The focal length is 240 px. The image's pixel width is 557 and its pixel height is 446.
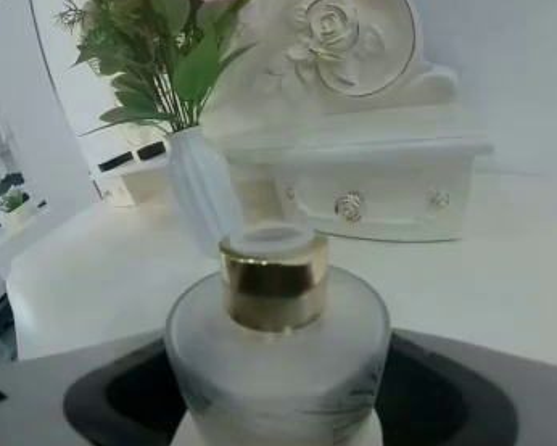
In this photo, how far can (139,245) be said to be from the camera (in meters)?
0.297

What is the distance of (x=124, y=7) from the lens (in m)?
0.123

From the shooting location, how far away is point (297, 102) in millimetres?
285

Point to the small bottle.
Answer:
[276,358]

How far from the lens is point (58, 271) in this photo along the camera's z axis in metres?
0.305

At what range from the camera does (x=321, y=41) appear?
210 mm

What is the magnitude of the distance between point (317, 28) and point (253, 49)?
9.8 cm

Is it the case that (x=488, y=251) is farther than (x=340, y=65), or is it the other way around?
(x=340, y=65)

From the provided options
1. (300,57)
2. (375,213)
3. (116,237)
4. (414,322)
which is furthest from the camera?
(116,237)

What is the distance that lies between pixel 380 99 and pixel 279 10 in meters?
0.154

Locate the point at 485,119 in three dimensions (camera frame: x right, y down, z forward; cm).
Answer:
(22.6, -11.1, 20.4)

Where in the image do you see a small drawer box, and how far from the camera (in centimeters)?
(372, 190), 16.5 centimeters

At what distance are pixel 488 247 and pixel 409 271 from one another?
0.064 meters

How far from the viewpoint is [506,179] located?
0.199 m

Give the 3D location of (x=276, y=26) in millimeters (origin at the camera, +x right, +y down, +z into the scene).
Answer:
(-3, -229, 235)

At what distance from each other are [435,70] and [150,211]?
447 millimetres

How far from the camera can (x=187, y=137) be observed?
0.606ft

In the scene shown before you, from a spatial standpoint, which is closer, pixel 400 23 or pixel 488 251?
pixel 488 251

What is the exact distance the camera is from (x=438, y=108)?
0.203 m
